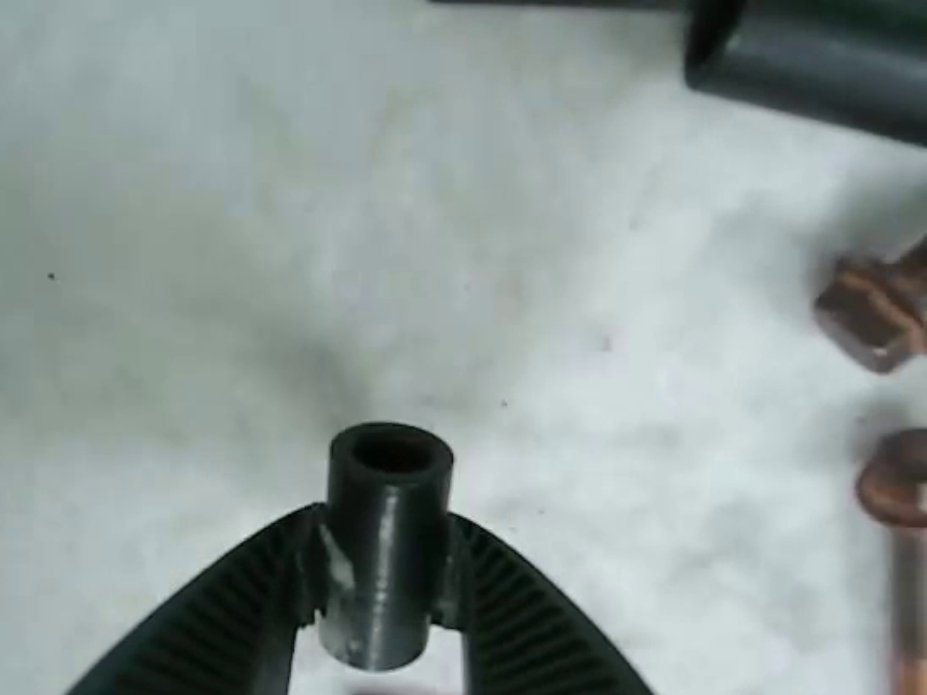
Input: After a pan to centre the dark cylinder at (809, 60) that goes twice as far as needed, on which side of centre does the dark cylinder at (809, 60) end up, right or left?
[a] right [b] left
Output: [b]
Input: With the gripper at the image centre, which of its sides is less likely to bump the dark cylinder at (809, 60), left or right?
[a] left [b] right
Output: [a]
